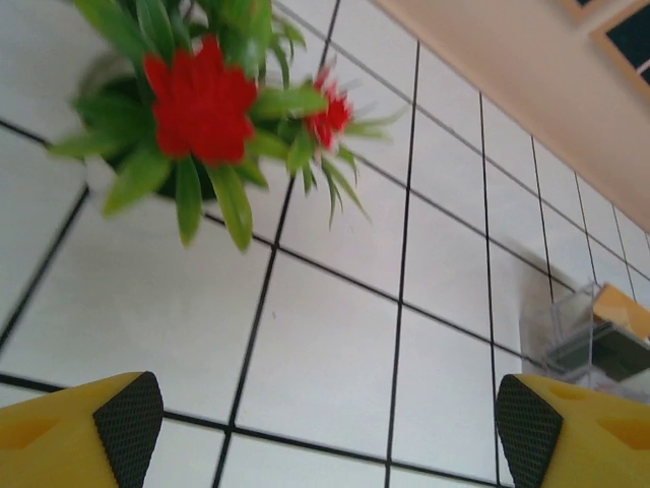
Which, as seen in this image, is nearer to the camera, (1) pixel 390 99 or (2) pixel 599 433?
(2) pixel 599 433

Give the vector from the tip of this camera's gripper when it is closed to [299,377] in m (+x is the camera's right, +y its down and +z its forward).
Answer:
(-0.014, 0.037, 0.123)

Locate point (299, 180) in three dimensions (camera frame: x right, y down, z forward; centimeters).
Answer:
(-1.6, -4.3, 26.4)

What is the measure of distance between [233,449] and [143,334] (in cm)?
6.7

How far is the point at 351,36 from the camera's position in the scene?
1.166 ft

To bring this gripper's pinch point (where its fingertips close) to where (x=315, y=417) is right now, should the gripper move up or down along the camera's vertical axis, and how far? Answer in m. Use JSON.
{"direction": "down", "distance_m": 0.057}

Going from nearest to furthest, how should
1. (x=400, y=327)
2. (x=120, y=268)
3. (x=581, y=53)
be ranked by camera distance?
(x=120, y=268) → (x=400, y=327) → (x=581, y=53)

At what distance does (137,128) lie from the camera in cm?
10.4

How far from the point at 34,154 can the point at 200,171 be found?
0.383 ft

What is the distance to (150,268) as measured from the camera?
0.19 m

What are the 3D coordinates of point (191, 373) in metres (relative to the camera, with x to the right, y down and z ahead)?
(-0.061, 0.059, 0.187)

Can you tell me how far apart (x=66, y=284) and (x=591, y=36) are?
1.745ft

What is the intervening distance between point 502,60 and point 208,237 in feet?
1.38

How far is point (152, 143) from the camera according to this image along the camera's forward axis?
0.334ft

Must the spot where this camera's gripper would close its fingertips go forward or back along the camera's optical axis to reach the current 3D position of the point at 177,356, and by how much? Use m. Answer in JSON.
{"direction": "forward", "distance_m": 0.092}

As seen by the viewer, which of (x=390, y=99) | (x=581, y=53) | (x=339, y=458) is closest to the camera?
(x=339, y=458)

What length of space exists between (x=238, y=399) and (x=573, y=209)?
1.588 ft

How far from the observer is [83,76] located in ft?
0.68

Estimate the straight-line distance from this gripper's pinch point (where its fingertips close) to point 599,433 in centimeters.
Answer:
5.3

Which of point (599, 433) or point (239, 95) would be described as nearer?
point (599, 433)

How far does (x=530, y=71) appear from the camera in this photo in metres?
0.47

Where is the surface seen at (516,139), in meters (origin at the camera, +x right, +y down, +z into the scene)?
(0.230, -0.127, 0.475)

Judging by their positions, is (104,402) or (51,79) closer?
(104,402)

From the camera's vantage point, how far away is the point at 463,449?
264 mm

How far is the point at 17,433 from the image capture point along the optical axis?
2.78 inches

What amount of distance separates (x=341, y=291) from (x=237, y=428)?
10.1cm

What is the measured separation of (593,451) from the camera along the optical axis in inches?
2.43
